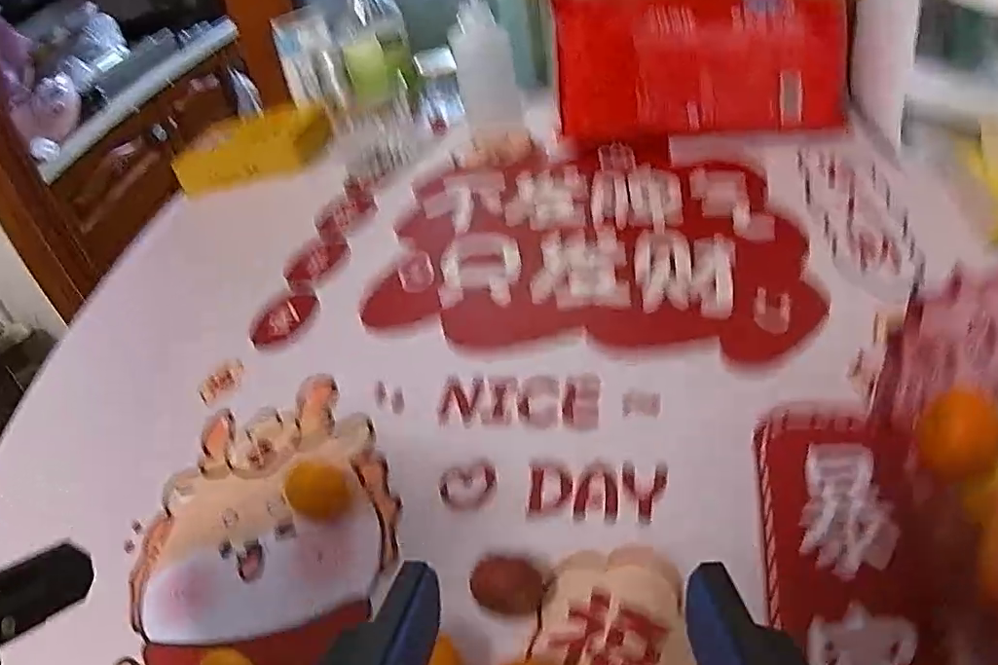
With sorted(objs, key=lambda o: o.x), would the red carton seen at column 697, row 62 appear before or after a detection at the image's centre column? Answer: After.
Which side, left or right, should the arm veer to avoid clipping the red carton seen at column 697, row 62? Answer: Left.
